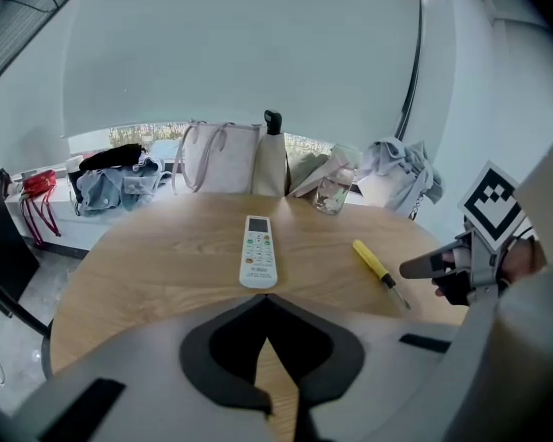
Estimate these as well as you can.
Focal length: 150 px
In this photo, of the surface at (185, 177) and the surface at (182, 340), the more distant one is the surface at (185, 177).
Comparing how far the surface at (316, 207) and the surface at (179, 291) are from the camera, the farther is the surface at (316, 207).
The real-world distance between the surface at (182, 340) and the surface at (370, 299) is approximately 24.1 cm.
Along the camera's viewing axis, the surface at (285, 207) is 38.6 cm out.
